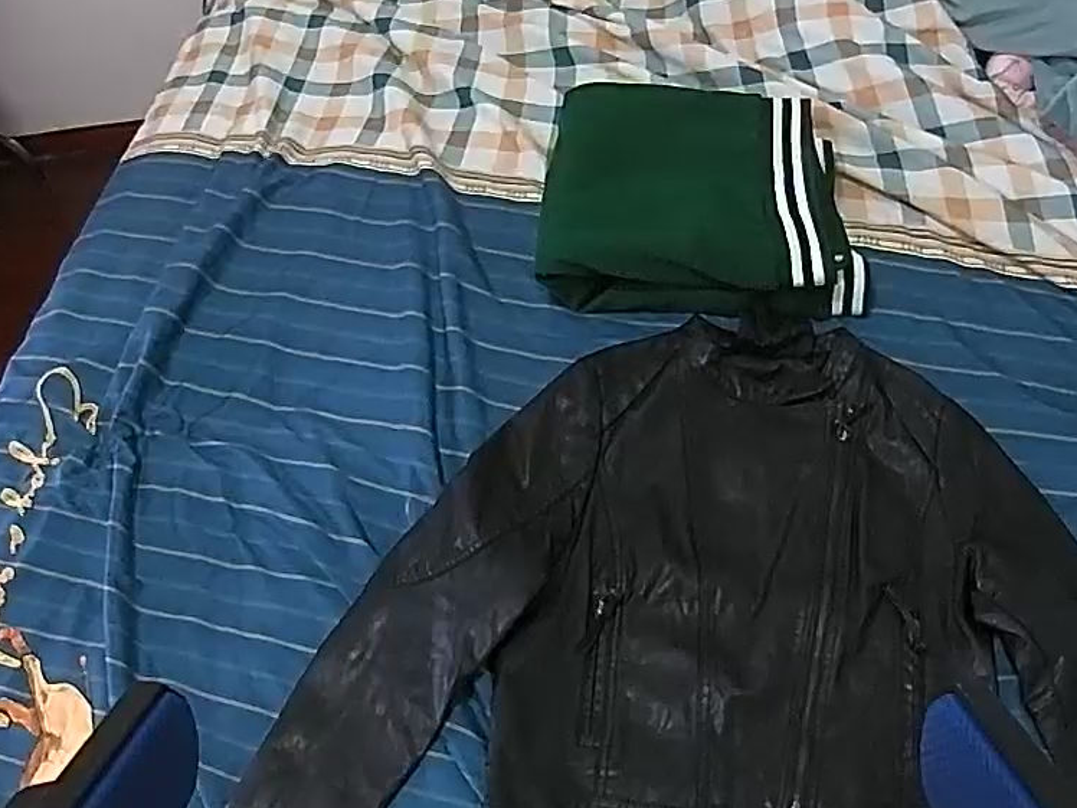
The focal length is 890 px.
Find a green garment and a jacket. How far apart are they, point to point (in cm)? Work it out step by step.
Green garment: pixel (678, 195), depth ≈ 80.8 cm
Jacket: pixel (719, 566), depth ≈ 67.1 cm
Offset in the image plane ≈ 32.4 cm
Depth offset = 80.8 - 67.1 = 13.7 cm
Distance = √(offset in the image plane² + depth offset²) = √(32.4² + 13.7²) = 35.2 cm
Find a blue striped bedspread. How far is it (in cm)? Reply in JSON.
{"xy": [262, 357], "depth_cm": 82.4}
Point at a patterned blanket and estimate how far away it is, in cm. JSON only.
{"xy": [406, 52], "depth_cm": 105.7}
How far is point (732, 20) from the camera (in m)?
1.010
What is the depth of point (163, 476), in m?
0.760
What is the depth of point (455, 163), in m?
0.953
